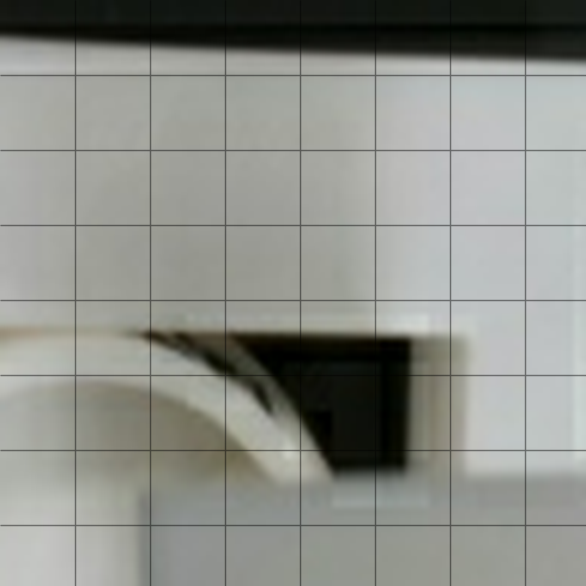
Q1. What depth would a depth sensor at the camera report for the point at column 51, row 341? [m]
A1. ~0.121 metres.

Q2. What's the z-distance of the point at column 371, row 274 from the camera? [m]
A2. ~0.125 metres.

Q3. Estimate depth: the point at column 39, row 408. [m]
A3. ~0.142 metres.

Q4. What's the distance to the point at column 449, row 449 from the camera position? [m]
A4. ~0.135 metres.

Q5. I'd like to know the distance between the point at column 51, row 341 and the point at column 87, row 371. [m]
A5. ~0.005 metres.

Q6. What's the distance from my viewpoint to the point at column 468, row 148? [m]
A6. ~0.125 metres.

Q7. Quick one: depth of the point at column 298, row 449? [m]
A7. ~0.131 metres.

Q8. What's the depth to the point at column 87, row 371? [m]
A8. ~0.121 metres.

